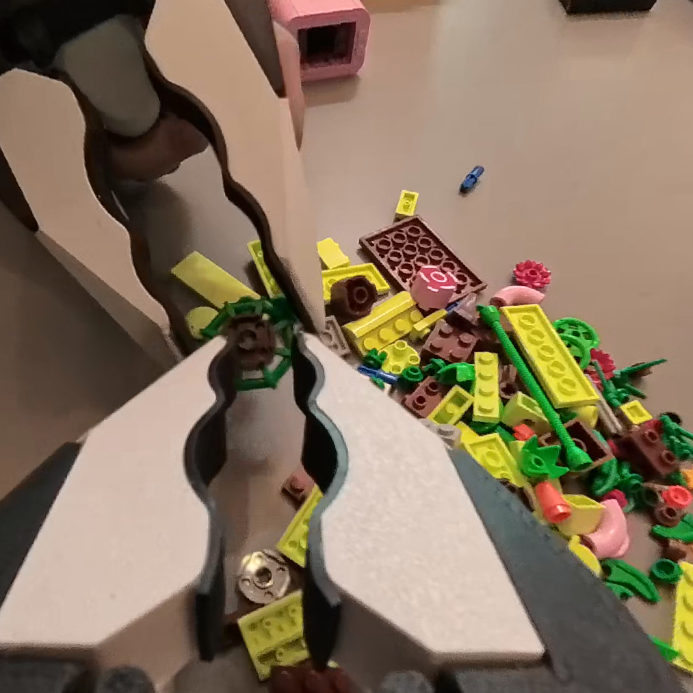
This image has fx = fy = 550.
Estimate depth: pixel (489, 389). [millimetres] Leave out the unit.
201

By what amount is pixel (249, 68) deeper than pixel (340, 555) in millimetres? Leave out the unit.
78

Tell me how far into the scene pixel (251, 483) sits, measured from the camera. [millimetres] Leave out the unit.
183

I'd like to know which is nearer the camera: pixel (113, 72) or pixel (7, 557).
pixel (7, 557)

What distance separates pixel (280, 434) from the camera in millimetres? Leave out the unit.
195

Could you work out the distance between pixel (249, 68) and pixel (7, 557) in millimetres? Leave out the unit.
135

